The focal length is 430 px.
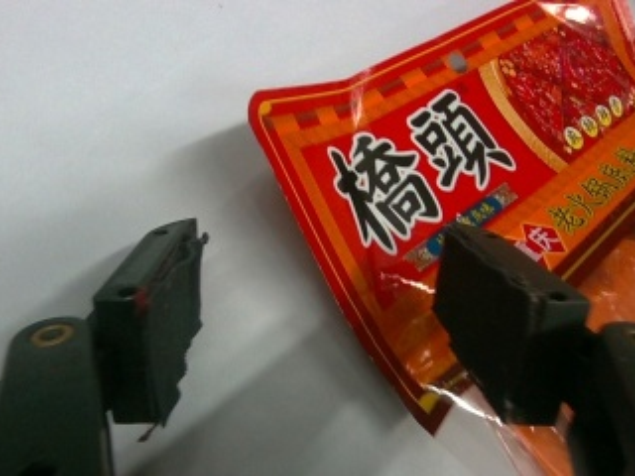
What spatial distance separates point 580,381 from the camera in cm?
6.8

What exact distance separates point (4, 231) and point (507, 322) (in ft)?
0.36

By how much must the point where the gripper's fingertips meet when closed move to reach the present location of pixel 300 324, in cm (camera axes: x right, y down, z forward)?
(-0.4, 1.5, -0.3)

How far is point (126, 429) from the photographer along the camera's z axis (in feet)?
0.29

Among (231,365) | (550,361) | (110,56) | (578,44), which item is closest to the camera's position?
(550,361)

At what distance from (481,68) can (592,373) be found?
0.393ft

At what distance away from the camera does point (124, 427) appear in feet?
0.29

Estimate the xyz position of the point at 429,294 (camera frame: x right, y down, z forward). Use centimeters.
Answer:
(2.9, 1.5, 11.6)

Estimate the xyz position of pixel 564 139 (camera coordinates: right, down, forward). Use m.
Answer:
(0.085, -0.034, 0.155)

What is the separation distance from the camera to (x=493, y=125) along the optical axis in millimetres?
147

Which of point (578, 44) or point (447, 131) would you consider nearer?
point (447, 131)

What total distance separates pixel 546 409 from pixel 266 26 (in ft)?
0.47

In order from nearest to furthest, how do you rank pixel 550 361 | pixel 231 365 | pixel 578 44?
pixel 550 361, pixel 231 365, pixel 578 44

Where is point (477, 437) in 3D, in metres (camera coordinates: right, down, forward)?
(0.040, 0.051, 0.113)

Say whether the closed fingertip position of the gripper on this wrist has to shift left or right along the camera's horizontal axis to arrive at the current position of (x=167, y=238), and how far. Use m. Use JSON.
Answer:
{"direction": "left", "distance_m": 0.029}

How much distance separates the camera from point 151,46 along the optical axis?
134 millimetres

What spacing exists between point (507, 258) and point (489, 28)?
116 mm

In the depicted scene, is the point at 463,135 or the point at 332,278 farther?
the point at 463,135

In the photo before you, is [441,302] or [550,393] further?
[441,302]

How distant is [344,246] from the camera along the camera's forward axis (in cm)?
10.7

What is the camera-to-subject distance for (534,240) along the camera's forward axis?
13.0cm

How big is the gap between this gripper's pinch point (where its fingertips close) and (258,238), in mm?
18

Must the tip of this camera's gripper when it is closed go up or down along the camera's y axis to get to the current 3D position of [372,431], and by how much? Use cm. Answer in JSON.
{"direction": "down", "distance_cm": 3.9}

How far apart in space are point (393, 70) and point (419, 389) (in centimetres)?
9.6

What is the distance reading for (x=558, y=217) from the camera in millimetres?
138

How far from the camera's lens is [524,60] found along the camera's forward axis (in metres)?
0.16

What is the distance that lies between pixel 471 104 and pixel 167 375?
0.13 meters
